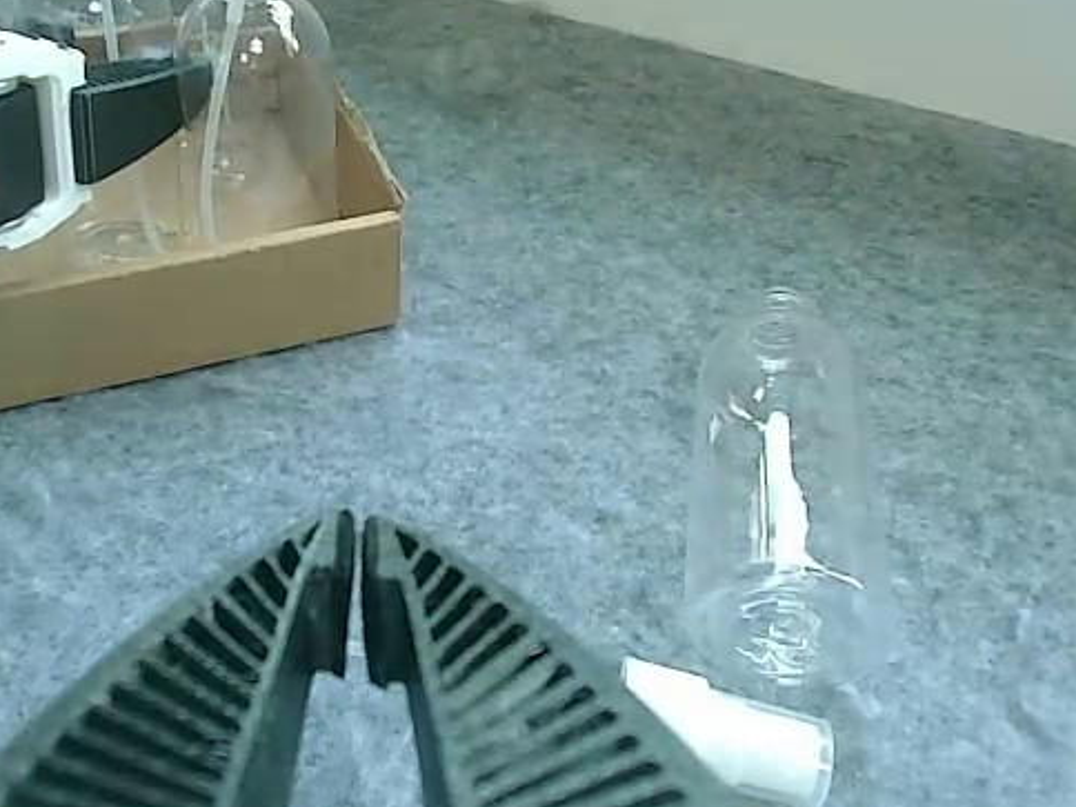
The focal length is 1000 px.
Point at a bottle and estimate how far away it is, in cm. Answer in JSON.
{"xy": [258, 147], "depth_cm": 27.7}
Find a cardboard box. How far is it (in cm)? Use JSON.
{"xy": [32, 325], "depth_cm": 25.9}
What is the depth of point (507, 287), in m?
0.320
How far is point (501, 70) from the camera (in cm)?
43.0
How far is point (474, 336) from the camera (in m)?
0.302
